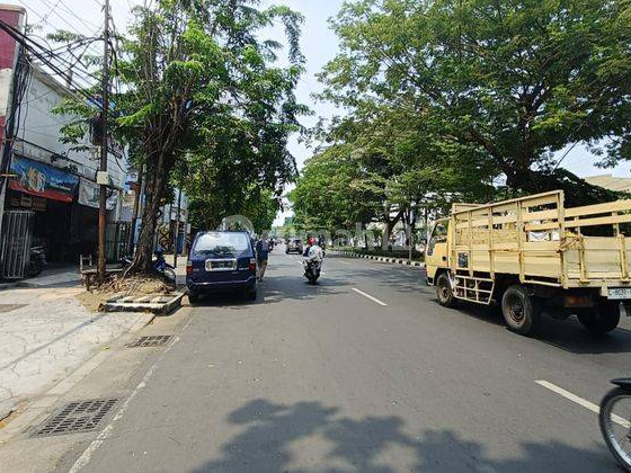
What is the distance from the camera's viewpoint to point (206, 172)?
24.2m

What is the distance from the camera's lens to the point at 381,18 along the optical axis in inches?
530

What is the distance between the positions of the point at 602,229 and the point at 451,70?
5.81m

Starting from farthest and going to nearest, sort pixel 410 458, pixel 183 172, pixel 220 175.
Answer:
pixel 183 172 → pixel 220 175 → pixel 410 458

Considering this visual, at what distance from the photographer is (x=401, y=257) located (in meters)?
33.3

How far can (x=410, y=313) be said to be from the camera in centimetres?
898

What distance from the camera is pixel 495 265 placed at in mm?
7679

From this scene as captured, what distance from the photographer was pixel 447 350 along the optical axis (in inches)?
236

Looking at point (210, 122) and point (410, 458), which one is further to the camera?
point (210, 122)

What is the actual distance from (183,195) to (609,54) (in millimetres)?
30735

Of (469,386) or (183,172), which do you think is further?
(183,172)

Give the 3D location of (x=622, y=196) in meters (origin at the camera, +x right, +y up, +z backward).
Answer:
(10.53, 1.37, -14.26)

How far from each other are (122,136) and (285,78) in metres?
5.08

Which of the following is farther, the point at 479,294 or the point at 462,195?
the point at 462,195

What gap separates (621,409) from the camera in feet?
10.2

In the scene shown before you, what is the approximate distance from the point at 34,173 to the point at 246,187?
22.0 ft

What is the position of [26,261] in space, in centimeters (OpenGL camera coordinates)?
(-882, -77, -1321)

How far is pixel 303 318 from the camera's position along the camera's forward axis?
8.63 metres

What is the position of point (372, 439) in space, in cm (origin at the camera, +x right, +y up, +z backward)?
(46, -163, -340)

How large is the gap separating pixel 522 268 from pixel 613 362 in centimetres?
187

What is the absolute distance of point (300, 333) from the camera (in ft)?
23.6

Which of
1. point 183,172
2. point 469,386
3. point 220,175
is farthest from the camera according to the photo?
point 183,172

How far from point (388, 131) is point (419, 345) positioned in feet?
34.9
